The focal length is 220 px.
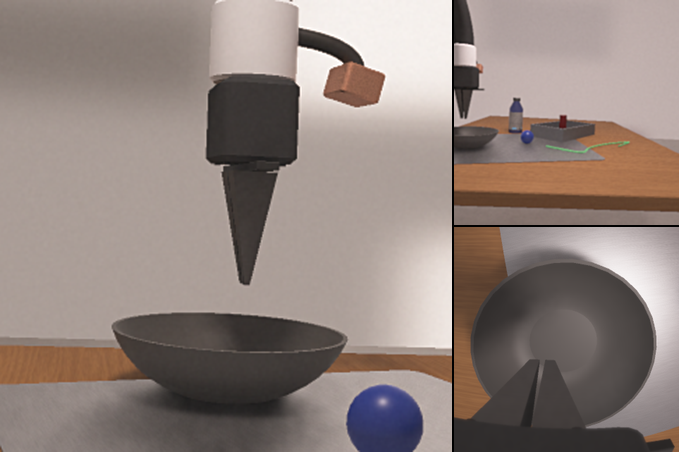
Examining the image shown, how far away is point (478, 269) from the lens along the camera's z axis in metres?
0.20

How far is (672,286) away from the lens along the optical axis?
0.714 feet

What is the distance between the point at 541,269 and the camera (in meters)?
0.17

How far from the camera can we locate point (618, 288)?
0.602 feet

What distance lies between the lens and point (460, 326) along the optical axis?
8.87 inches

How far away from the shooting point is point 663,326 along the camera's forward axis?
9.20 inches
